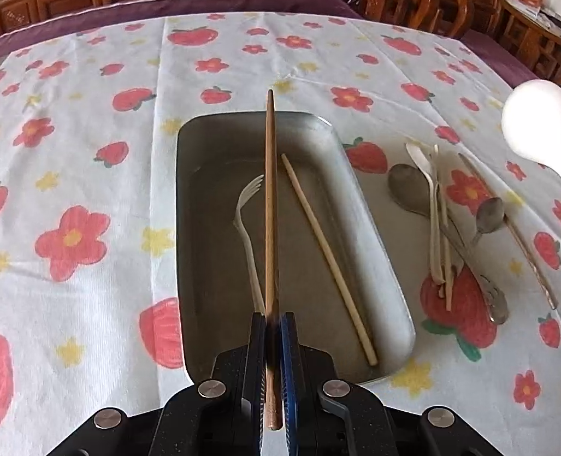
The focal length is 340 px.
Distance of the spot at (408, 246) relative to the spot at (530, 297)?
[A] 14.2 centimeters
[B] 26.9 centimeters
A
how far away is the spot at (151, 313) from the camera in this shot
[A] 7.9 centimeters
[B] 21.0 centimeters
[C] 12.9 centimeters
B
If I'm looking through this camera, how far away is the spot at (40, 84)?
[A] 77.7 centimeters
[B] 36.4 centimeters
B
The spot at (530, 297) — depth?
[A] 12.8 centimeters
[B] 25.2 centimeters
B
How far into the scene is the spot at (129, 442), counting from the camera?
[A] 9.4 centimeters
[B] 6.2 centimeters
B
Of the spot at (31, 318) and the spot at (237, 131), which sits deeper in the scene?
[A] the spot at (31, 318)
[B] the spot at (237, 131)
B
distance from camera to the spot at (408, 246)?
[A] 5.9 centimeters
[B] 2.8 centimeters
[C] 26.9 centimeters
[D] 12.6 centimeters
C
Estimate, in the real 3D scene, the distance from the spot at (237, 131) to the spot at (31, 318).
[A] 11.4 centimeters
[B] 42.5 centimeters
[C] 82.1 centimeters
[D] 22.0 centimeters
D
